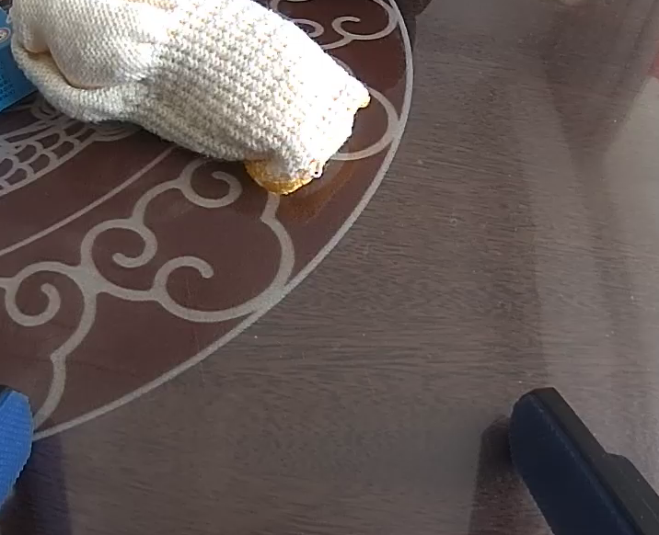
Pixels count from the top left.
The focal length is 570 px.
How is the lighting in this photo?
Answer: Light reflects off the glossy surface, leaving a pale glare on the right side.
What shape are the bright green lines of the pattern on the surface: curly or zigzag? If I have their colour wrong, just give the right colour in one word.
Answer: Grey
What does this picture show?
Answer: A cream knitted item with yellow edging lies on a shiny dark brown surface decorated with a curling pattern, with parts of a gripper at the lower edges.
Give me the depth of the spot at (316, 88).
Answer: Estimated at 13.6 cm.
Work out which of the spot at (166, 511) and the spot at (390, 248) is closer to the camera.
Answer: That would be the spot at (166, 511).
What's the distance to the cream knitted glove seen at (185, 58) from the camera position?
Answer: It's 12.8 cm away.
